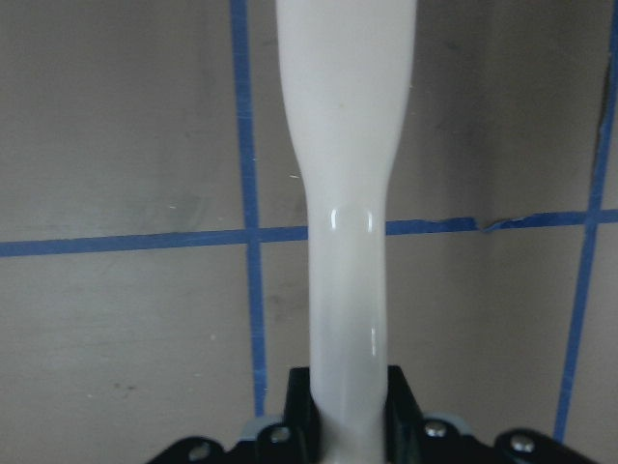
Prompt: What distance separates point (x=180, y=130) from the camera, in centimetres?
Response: 28 centimetres

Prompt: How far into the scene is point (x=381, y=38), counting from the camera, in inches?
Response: 5 inches

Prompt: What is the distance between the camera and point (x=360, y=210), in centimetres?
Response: 13 centimetres

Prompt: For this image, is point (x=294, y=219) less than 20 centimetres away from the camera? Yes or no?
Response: no

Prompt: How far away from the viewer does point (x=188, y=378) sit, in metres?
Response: 0.33 metres

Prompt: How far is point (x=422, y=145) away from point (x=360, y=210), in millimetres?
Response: 173 millimetres

